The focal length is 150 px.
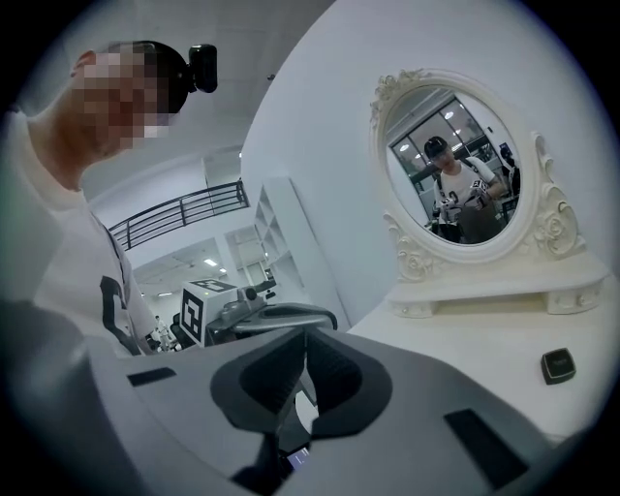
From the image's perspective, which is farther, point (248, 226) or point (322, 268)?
point (248, 226)

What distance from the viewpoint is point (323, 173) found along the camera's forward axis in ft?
2.82

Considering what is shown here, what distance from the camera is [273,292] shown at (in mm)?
2299

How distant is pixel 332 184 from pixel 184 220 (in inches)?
134.85

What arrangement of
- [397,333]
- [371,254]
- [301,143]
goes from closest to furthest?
[397,333] < [371,254] < [301,143]

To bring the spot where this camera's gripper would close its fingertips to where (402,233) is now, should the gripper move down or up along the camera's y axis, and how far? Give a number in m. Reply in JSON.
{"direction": "up", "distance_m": 0.140}

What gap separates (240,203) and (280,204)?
2.58m

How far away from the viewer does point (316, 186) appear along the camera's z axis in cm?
96.9

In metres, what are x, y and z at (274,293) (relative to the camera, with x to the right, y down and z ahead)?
(-0.528, 0.612, 2.301)

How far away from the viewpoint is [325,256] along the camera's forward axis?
3.859 ft

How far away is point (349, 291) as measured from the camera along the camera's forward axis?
3.440 ft

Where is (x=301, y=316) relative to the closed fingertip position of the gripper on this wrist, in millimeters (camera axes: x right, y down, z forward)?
(1, 11, 40)

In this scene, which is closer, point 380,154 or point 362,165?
point 380,154

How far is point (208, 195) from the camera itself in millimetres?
2972

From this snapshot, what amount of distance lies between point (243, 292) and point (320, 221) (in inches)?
37.98

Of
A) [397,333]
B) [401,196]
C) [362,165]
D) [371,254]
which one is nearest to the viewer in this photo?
[397,333]

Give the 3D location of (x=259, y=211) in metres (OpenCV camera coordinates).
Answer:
(-0.541, -0.493, 1.563)

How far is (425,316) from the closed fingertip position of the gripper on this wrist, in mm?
561

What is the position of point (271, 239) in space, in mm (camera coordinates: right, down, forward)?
(-389, -171, 1568)

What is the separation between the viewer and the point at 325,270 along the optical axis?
119.3cm

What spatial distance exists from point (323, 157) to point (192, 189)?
379.6cm

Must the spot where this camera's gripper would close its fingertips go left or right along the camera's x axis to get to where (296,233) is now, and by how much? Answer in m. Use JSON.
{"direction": "left", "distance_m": 0.076}

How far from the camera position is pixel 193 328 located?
0.479 feet

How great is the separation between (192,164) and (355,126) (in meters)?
4.58

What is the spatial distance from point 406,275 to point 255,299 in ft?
2.05

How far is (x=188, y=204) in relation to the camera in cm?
275.3

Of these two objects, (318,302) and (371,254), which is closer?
(371,254)
